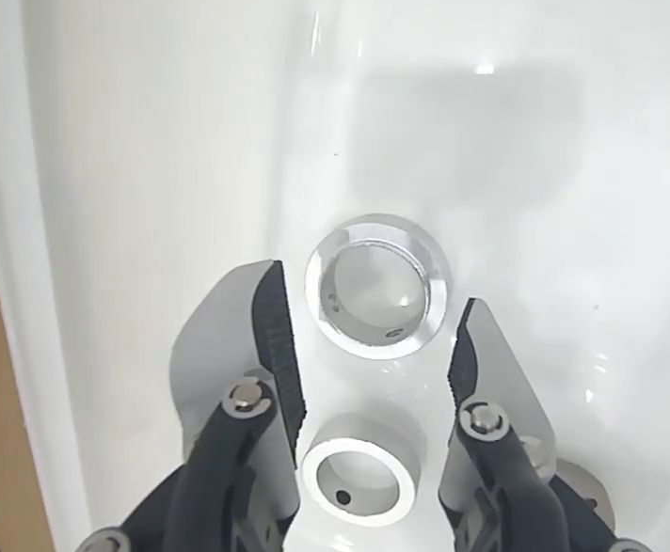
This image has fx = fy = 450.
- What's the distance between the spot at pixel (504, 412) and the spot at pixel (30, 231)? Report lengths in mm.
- Approximately 211 millimeters.
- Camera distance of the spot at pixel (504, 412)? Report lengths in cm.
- 9.0 centimeters from the camera.
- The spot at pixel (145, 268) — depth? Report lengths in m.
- The spot at pixel (145, 268) sits about 0.195 meters away.
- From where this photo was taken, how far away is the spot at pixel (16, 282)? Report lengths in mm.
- It's 215 millimeters away.
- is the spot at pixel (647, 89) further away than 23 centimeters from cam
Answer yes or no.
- no
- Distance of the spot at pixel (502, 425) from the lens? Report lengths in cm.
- Roughly 8.5 centimeters from the viewpoint.
